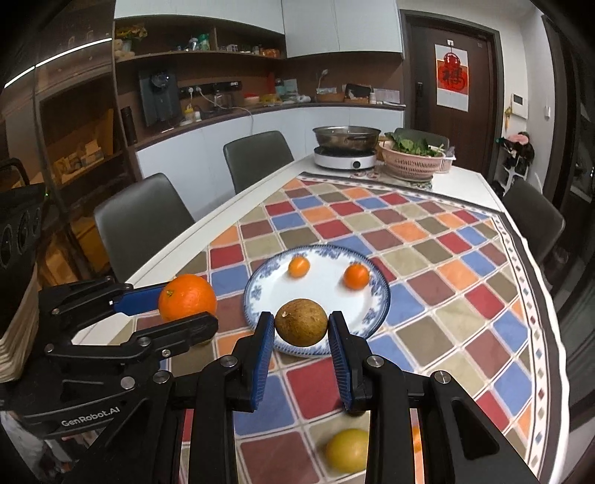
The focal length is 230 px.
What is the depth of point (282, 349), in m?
0.26
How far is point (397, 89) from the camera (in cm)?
150.4
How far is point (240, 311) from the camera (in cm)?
33.0
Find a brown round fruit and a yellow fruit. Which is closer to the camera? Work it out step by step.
Brown round fruit: at (301, 322), depth: about 10.7 cm
Yellow fruit: at (347, 449), depth: about 14.1 cm
Depths: 10.7 < 14.1
Answer: brown round fruit
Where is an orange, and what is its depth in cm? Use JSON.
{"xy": [187, 297], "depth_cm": 12.2}
